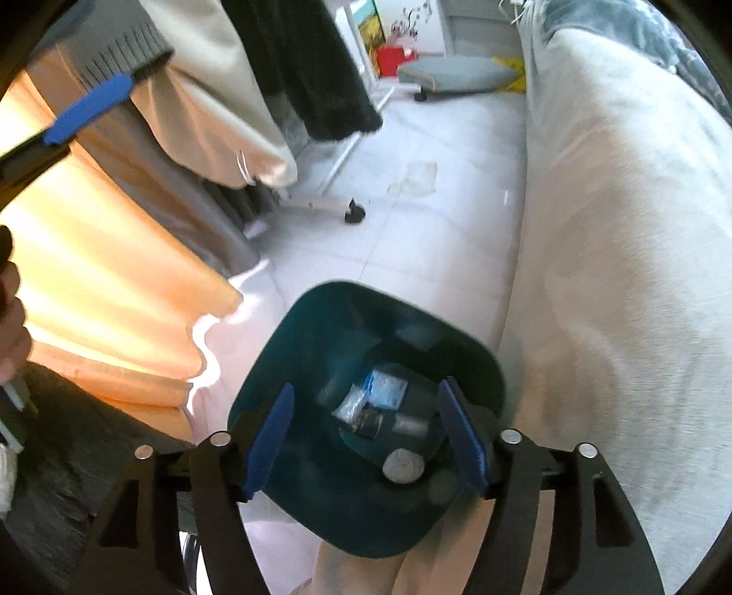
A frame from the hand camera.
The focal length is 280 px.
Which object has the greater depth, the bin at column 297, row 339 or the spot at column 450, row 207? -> the spot at column 450, row 207
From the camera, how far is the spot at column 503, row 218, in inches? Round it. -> 23 in
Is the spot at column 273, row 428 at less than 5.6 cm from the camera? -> no
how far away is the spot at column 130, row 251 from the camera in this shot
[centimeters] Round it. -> 37 cm
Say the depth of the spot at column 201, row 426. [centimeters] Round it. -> 58 cm
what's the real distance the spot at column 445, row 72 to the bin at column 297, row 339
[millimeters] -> 1078 mm
